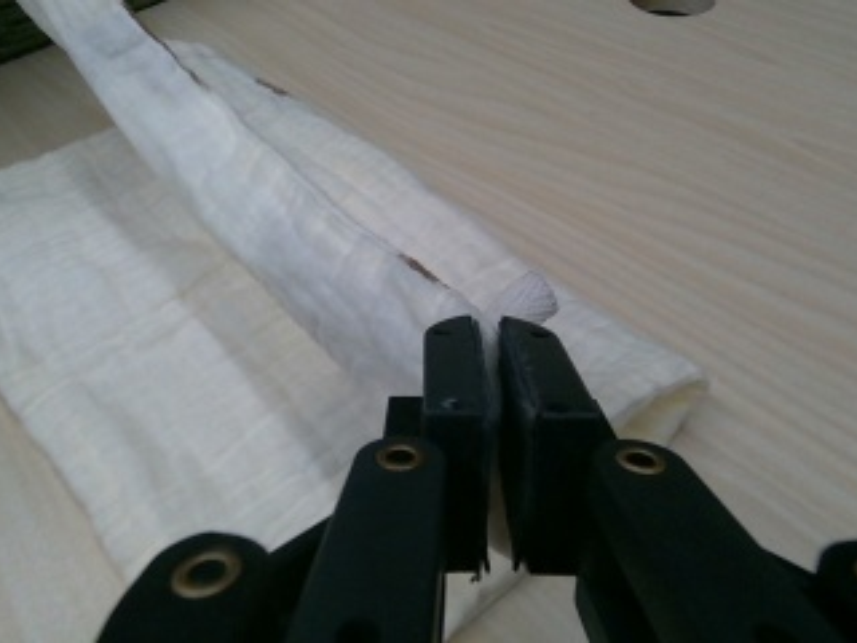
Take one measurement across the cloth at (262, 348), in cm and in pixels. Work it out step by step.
True size ≈ 17.1 cm
Edge pixels: (118, 561), (391, 160)
Size in pixels = √((391 − 118)² + (561 − 160)²) = 485 px
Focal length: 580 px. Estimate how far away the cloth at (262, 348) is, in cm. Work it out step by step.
Depth = focal length × true size / size in pixels = 580 × 17.1 / 485 = 20.4 cm
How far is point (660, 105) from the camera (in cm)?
27.4
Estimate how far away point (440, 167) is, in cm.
25.6
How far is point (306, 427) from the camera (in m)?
0.181
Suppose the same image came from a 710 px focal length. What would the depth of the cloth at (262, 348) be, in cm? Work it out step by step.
Depth = focal length × true size / size in pixels = 710 × 17.1 / 485 = 25.0 cm
